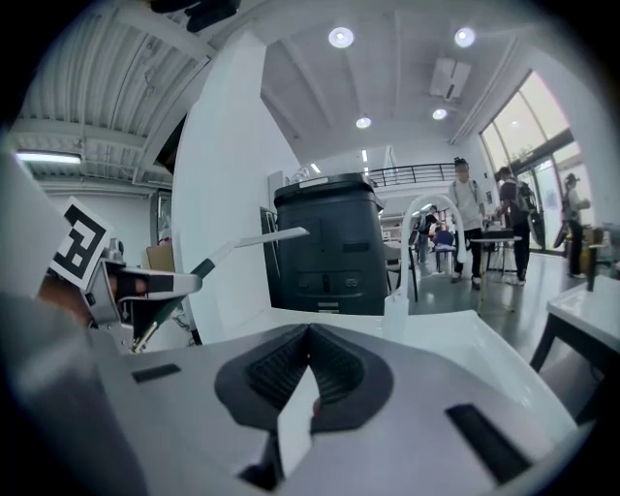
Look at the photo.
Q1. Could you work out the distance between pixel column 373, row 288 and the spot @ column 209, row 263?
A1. ~61.8 centimeters

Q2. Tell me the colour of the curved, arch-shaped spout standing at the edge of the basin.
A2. The curved spout is white.

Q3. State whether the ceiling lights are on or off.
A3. The ceiling lights are on.

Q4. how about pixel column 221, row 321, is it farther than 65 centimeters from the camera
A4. No

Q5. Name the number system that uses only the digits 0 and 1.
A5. Binary

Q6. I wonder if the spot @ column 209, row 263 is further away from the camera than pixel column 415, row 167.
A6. No

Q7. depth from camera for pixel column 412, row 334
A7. Pixel column 412, row 334 sits about 29.1 centimeters away.

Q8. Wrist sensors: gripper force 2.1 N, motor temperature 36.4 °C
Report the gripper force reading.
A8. 2.1 N

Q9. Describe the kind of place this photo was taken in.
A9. A large indoor hall with high ceilings

